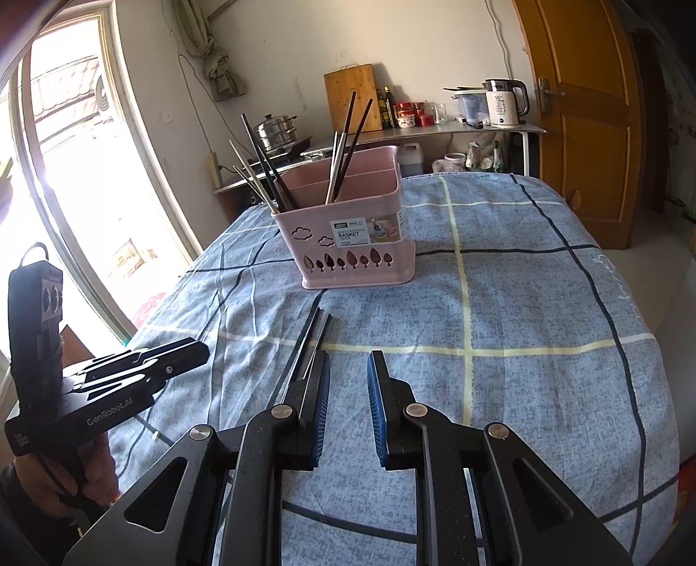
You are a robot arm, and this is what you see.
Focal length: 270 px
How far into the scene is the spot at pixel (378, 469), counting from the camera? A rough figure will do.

0.16 metres

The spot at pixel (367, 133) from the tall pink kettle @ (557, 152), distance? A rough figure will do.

I don't see a tall pink kettle.

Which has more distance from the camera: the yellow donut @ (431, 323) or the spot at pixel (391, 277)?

The camera can't see the yellow donut from here.

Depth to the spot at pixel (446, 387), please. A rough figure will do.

0.19 metres

